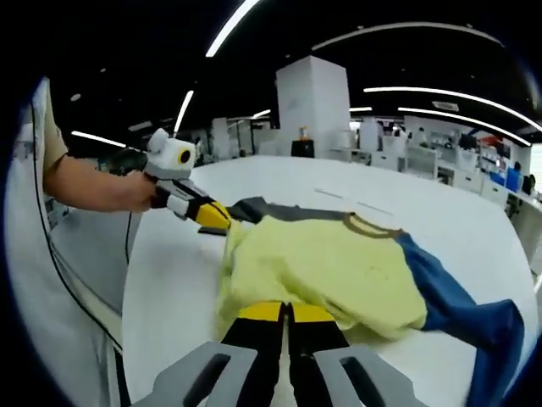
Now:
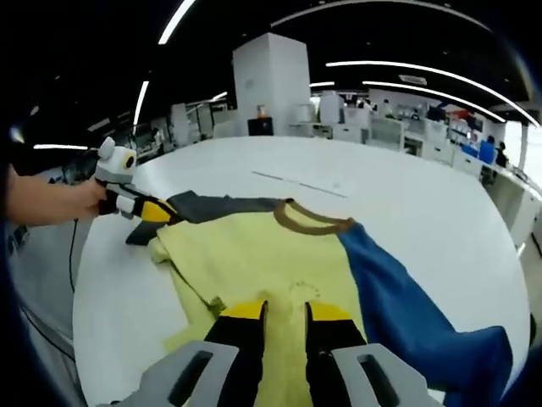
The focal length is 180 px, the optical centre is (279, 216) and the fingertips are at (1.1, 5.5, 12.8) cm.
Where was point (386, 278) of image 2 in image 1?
[429, 267]
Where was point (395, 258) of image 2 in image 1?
[433, 255]
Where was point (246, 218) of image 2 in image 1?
[321, 223]
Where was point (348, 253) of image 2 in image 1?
[404, 250]
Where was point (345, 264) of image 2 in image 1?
[401, 257]
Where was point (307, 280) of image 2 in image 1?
[377, 266]
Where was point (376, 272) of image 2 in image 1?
[422, 263]
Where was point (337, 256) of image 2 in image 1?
[395, 251]
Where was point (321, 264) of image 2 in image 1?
[384, 257]
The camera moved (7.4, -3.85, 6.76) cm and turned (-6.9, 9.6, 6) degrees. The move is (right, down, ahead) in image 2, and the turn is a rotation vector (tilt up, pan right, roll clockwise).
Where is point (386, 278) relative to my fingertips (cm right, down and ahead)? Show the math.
Match in image 1: (429, 267)
Lens distortion: large, but it has little effect on this depth
Without the rotation = (429, 267) rotated by (6.9, -9.6, -6) degrees = (384, 228)
Disparity in y = 228 − 278 = -50 px
Pixels from centre = 228 − 216 = 12 px
Depth = (focal length × move down − pixels from centre × move ahead) / disparity = (180 × (-3.85) − 12 × 6.76) / (-50) = (-693 − 81.12) / (-50) = -774.12 / (-50) = 15.5 cm
Right of the camera ≈ 11.1 cm
Down from the camera ≈ 6.4 cm
Offset = (right, down, depth) − fingertips = (11.1, 6.4, 15.5) − (1.1, 5.5, 12.8) = (10.0, 0.9, 2.7) cm
Between the fingers? no
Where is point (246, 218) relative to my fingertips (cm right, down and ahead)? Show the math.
Match in image 1: (321, 223)
Lens distortion: small
Without the rotation = (321, 223) rotated by (6.9, -9.6, -6) degrees = (290, 199)
Disparity in x = 290 − 246 = 44 px
Pixels from centre = 290 − 279 = 11 px
Depth = (focal length × move right − pixels from centre × move ahead) / disparity = (180 × 7.4 − 11 × 6.76) / 44 = (1332 − 74.36) / 44 = 1257.64 / 44 = 28.6 cm
Right of the camera = (x − centre x) × depth / focal length = (246 − 279) × 28.6 / 180 = -5.2 cm
Down from the camera = (y − centre y) × depth / focal length = (218 − 216) × 28.6 / 180 = 0.3 cm
Offset = (right, down, depth) − fingertips = (-5.2, 0.3, 28.6) − (1.1, 5.5, 12.8) = (-6.3, -5.2, 15.8) cm
Between the fingers? no
